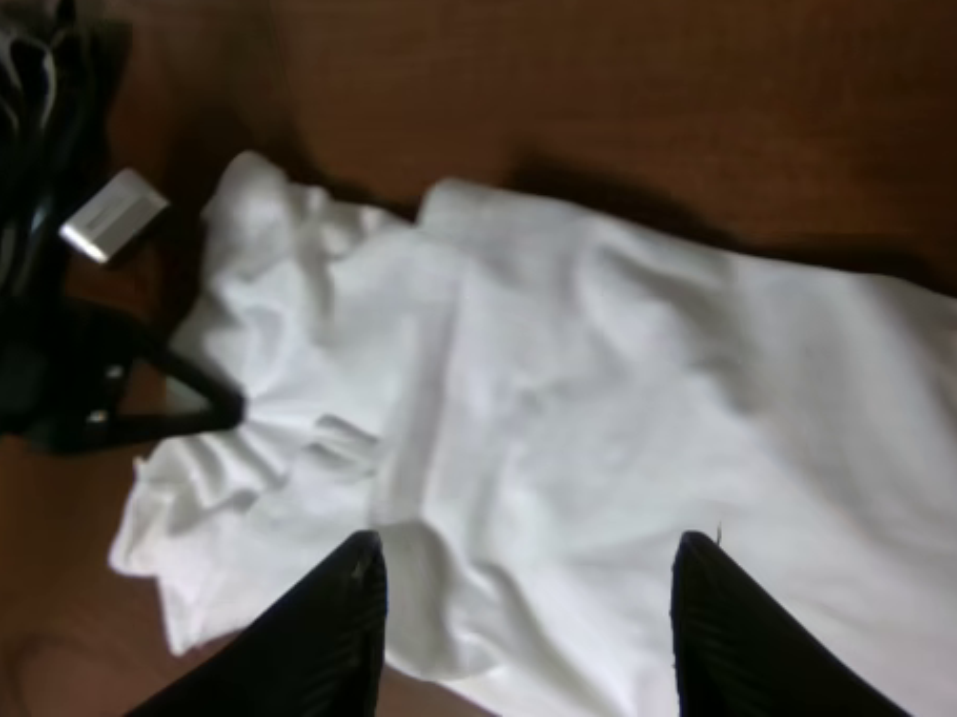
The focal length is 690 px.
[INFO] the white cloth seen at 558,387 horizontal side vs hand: right
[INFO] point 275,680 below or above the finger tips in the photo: below
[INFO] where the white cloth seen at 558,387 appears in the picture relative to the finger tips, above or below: above
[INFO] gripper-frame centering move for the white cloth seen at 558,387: right by 1 cm, then down by 6 cm
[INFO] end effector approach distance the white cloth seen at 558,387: 17 cm
